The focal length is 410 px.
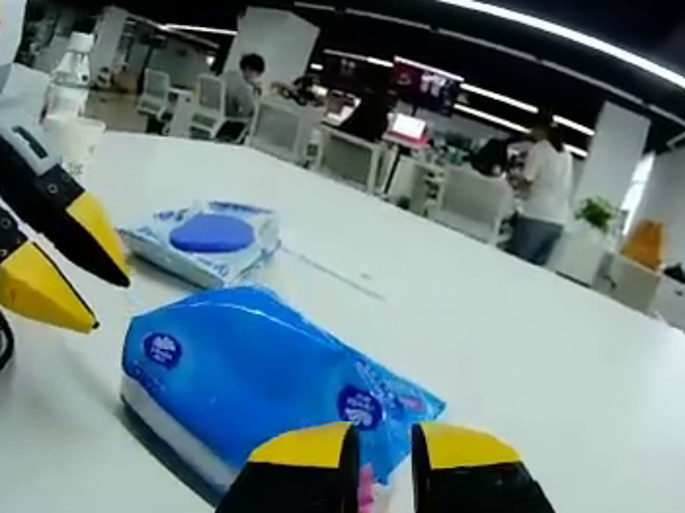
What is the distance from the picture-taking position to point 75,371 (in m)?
0.19

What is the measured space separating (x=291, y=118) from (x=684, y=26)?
3603mm

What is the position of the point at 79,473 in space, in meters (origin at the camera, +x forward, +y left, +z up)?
(0.133, 0.115, -0.093)

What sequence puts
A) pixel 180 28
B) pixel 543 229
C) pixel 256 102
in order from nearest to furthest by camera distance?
pixel 543 229 < pixel 256 102 < pixel 180 28

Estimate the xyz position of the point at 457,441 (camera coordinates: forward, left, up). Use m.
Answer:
(0.094, -0.028, -0.047)

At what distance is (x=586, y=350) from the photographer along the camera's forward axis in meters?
0.47

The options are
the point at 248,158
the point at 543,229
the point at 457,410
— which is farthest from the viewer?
the point at 543,229

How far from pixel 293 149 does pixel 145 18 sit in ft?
11.66

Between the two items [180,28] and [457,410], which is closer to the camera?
[457,410]

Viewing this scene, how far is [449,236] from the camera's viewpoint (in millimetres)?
875

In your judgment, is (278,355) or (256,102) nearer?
(278,355)

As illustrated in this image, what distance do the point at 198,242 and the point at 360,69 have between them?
419.7 centimetres

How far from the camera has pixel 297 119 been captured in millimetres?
3361

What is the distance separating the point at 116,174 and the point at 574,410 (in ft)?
2.08

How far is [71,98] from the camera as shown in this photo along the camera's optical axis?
0.38 meters

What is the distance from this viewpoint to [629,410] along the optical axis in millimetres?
326

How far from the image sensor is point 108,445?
15.5cm

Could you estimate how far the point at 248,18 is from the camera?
4731 mm

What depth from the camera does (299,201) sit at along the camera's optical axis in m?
0.74

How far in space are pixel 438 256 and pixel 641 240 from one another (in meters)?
3.33

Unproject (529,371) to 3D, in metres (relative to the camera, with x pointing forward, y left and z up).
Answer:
(0.365, -0.181, -0.115)

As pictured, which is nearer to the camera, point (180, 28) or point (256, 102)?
point (256, 102)

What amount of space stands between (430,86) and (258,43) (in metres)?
2.58
